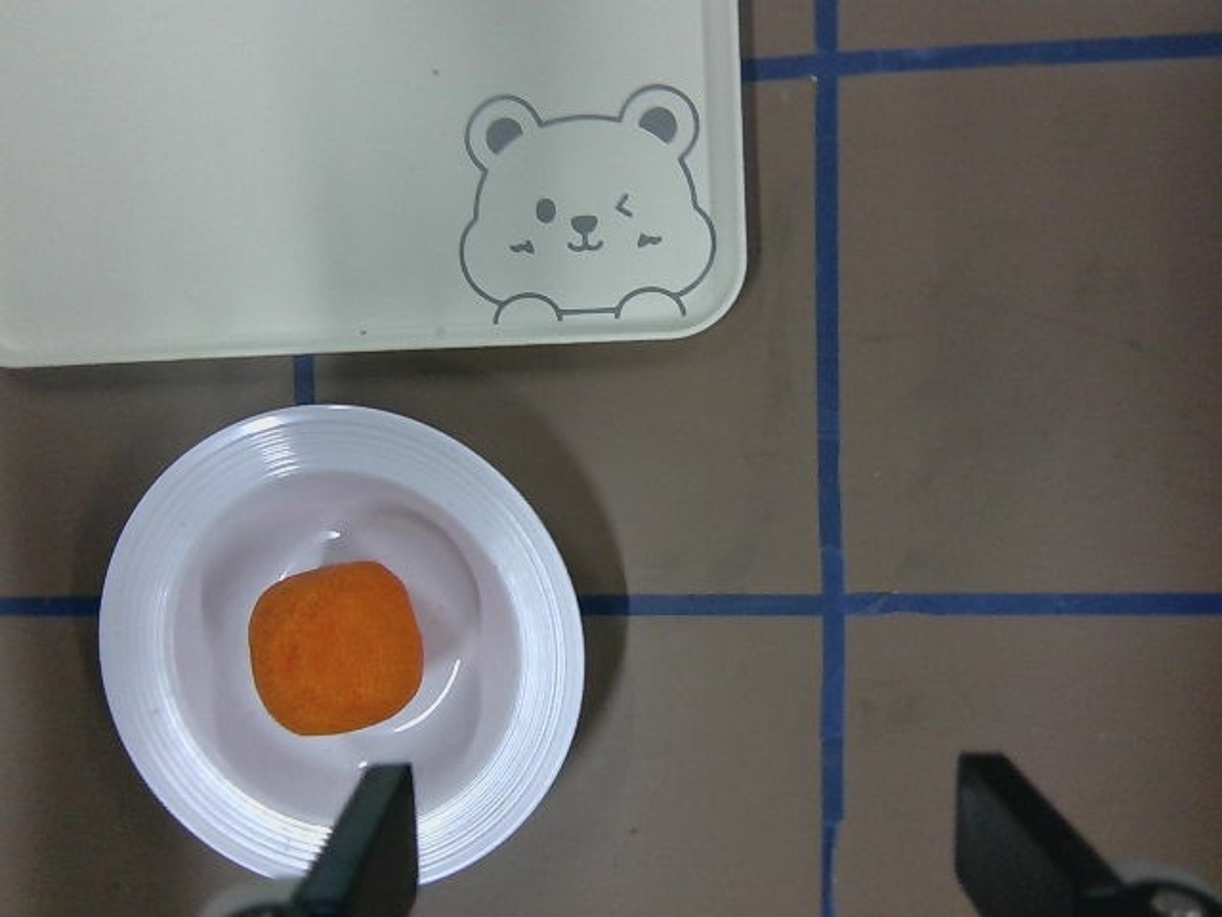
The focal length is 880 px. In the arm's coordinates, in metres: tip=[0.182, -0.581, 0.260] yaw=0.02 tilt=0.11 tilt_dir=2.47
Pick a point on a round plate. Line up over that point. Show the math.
Round plate: at (298, 488)
Going straight down, the gripper lands at: (688, 570)
Gap right in the image ≈ -0.173 m
Gap up in the image ≈ 0.042 m
Image right, in the arm's axes = (cos(yaw), sin(yaw)) = (cos(0.02), sin(0.02)) = (1.000, 0.020)
Image up, in the arm's axes = (-sin(yaw), cos(yaw)) = (-0.020, 1.000)
Move = gap right · image right + gap up · image up = -0.173 · (1.000, 0.020) + 0.042 · (-0.020, 1.000) = (-0.174, 0.039) m
Goal = tip + move = (0.182, -0.581) + (-0.174, 0.039) = (0.008, -0.542) m
Length of the move = √((-0.174)² + 0.039²) = 0.178 m
Already lined up (within 0.02 m)? 0.178 ≥ 0.02, so no
